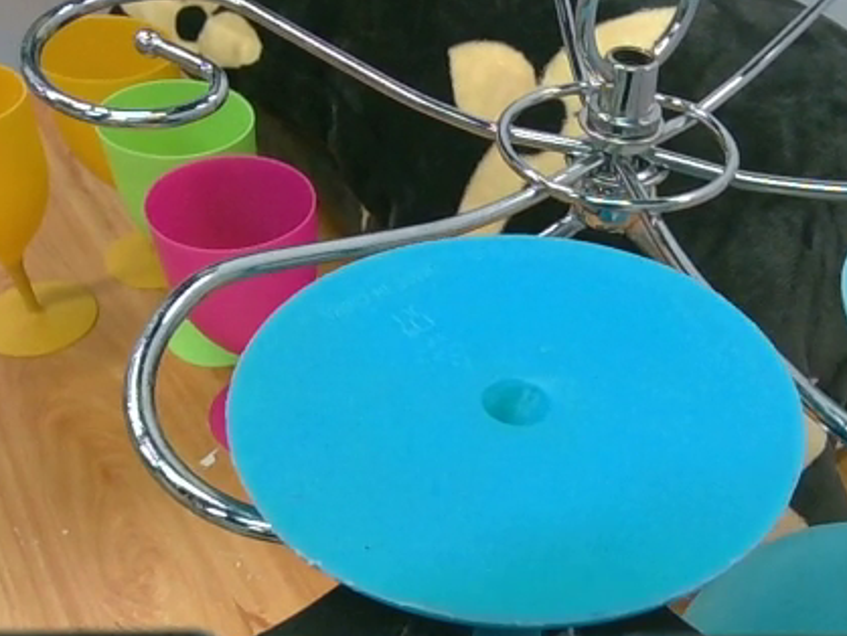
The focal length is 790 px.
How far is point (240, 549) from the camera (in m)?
0.45
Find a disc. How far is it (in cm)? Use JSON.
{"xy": [501, 432], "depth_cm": 10.1}
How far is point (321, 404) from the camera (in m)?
0.10
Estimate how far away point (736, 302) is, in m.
0.35
